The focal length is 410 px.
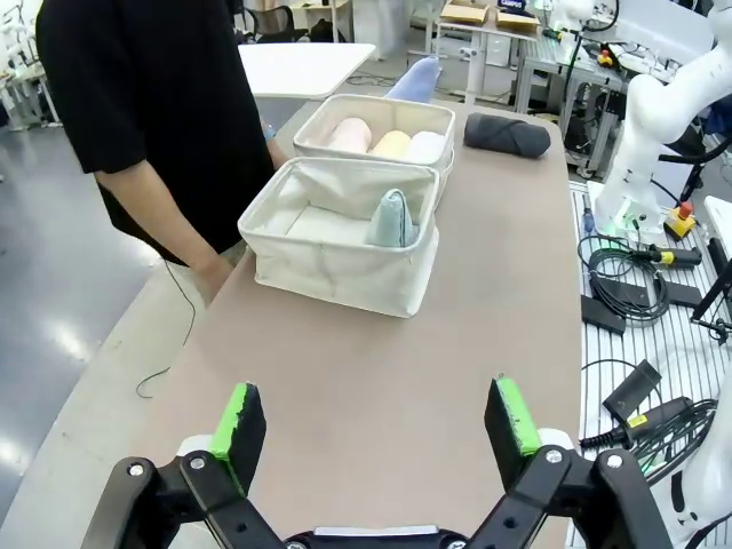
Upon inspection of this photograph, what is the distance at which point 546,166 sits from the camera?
90.2cm

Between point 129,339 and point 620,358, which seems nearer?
point 620,358

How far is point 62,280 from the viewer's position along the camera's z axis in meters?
1.949

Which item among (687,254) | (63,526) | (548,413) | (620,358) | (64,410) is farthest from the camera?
(64,410)

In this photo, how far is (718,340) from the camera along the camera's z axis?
2.313 feet

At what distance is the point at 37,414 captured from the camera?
1.396 metres

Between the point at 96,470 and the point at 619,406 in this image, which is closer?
the point at 619,406

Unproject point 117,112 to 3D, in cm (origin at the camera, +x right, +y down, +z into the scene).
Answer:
(-36.3, -24.5, 49.9)

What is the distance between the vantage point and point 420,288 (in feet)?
2.119

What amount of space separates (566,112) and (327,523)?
2.414 metres

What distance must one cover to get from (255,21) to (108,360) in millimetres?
3190

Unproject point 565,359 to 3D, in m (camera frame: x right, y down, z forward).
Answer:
(0.302, 0.120, 0.566)

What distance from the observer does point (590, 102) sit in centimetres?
241.7

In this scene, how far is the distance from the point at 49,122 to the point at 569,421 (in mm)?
5444

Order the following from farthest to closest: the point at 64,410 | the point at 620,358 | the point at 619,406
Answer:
the point at 64,410, the point at 620,358, the point at 619,406

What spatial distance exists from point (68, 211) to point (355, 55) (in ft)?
7.538

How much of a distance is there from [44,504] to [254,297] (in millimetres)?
1477

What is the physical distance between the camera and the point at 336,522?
432mm

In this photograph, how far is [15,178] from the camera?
2809 millimetres

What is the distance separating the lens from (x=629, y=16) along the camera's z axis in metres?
1.681

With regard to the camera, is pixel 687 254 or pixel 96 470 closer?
pixel 687 254

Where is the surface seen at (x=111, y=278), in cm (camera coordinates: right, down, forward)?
(-135.6, -0.5, 194.0)

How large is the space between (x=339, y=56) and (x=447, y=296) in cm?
124.9
